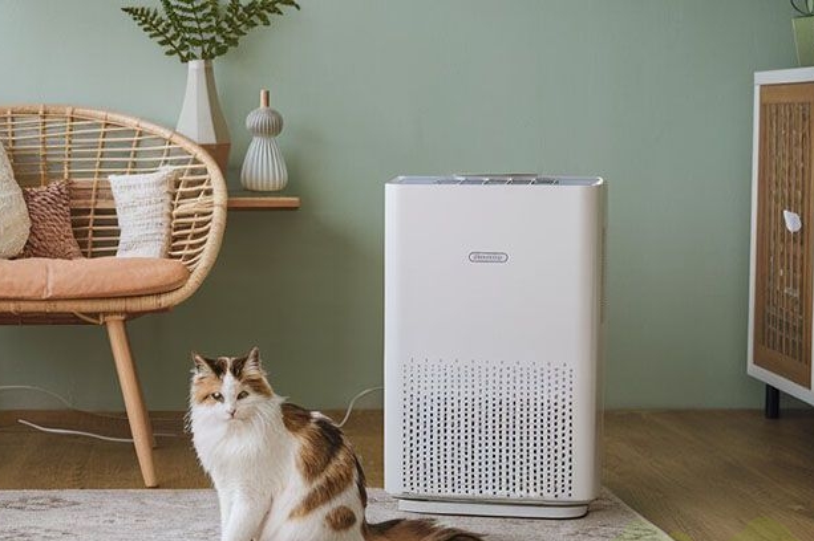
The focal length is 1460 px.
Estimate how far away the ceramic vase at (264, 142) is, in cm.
371.7
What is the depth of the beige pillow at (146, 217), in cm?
346.5
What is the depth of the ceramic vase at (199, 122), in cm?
366.8
